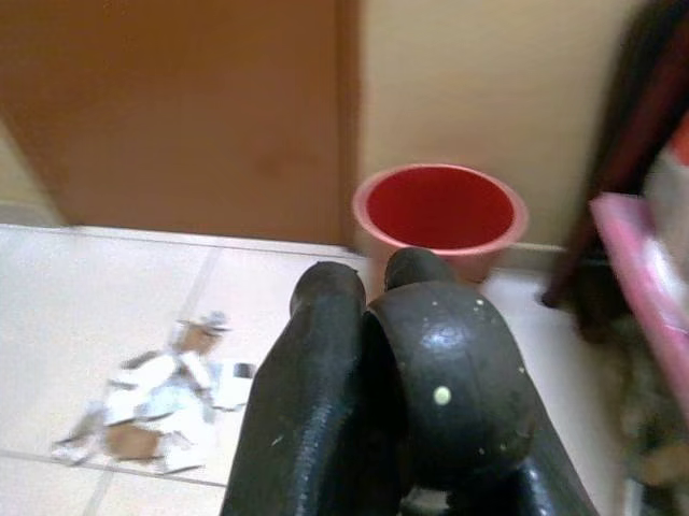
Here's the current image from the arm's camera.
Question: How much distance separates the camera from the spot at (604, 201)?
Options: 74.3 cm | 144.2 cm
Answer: 74.3 cm

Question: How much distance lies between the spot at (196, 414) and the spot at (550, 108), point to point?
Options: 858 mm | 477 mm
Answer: 858 mm

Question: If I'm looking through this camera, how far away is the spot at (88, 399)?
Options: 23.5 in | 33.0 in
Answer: 33.0 in

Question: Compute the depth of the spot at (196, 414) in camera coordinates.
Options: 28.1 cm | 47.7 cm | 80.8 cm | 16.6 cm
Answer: 80.8 cm

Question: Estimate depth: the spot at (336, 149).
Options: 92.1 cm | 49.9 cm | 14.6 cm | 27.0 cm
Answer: 92.1 cm

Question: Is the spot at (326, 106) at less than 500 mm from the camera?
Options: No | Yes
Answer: No

